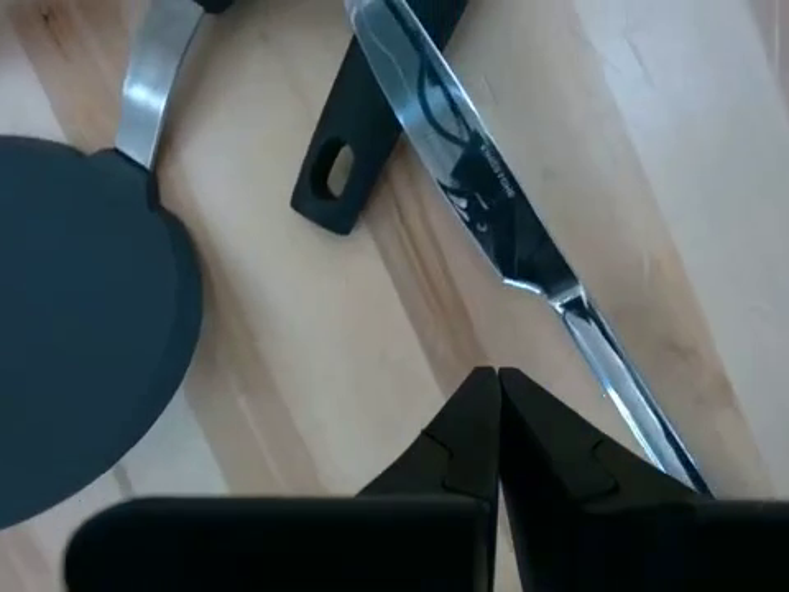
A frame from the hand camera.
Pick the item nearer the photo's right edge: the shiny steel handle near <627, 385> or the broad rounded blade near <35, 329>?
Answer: the shiny steel handle
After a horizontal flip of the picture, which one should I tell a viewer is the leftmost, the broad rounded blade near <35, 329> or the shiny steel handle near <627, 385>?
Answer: the shiny steel handle
